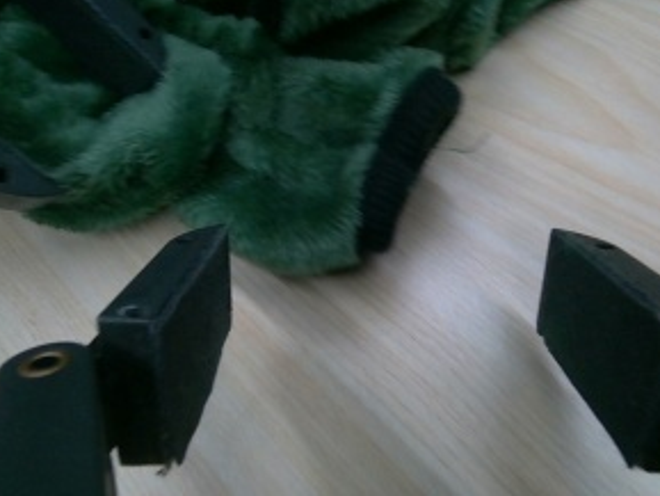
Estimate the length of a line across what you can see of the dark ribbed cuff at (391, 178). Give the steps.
Physical span ≈ 4.2 cm
Endpoints: (358, 244), (443, 77)
Span in the image = √((443 − 358)² + (244 − 77)²) = 187 px
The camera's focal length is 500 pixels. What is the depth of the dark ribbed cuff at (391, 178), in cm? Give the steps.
Depth = focal length × physical span ÷ span in the image = 500 × 4.2 ÷ 187 = 11.2 cm
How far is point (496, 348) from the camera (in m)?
0.112
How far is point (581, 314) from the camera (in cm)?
8.3
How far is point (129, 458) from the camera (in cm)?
6.3
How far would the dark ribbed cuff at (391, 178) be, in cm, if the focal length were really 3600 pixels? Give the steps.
Depth = focal length × physical span ÷ span in the image = 3600 × 4.2 ÷ 187 = 80.9 cm
